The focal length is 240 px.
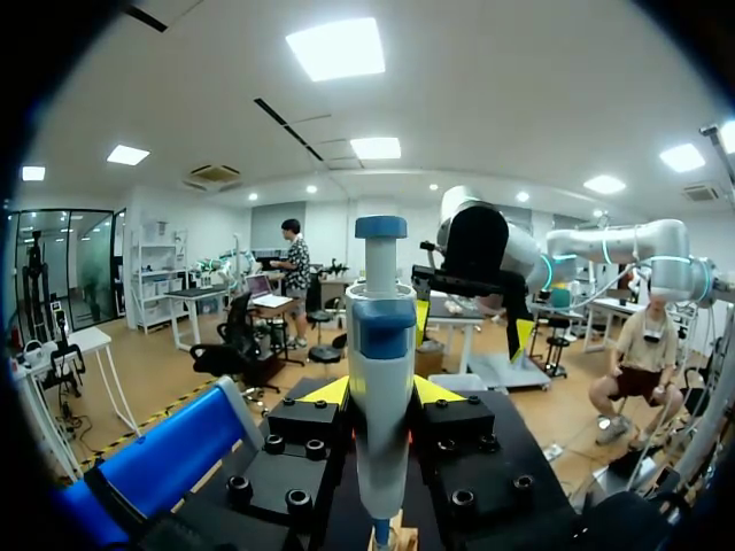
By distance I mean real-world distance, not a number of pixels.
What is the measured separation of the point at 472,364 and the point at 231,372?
2245 mm

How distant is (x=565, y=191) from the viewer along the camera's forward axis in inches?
125.82

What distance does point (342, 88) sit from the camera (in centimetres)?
154.4

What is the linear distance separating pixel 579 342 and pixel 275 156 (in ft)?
18.278

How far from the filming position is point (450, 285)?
0.263 meters

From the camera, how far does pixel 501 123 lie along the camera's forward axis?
1.858 m

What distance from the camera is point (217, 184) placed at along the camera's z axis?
3.523 metres

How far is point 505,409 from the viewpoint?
0.581 m

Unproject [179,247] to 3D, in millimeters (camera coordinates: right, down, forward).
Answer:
(-3829, -762, 3481)

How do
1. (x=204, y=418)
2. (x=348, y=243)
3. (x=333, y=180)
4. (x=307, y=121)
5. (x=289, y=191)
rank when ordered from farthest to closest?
(x=348, y=243), (x=289, y=191), (x=333, y=180), (x=307, y=121), (x=204, y=418)

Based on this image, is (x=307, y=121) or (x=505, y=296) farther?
(x=307, y=121)

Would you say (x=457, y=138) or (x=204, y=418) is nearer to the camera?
(x=204, y=418)

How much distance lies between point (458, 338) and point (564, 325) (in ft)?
5.553

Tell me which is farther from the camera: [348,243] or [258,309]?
[348,243]

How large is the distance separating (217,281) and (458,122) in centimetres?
388.3

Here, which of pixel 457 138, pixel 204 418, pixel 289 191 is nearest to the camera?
pixel 204 418

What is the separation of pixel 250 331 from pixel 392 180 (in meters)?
3.389

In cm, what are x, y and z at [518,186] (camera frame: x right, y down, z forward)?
(241.8, -174.5, 347.6)

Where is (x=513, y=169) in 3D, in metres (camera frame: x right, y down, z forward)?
(2.058, -1.799, 2.999)

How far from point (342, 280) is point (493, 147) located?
10.452 ft

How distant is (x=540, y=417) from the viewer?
144.6 cm

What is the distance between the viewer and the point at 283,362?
245.1 cm

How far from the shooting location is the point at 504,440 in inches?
17.66
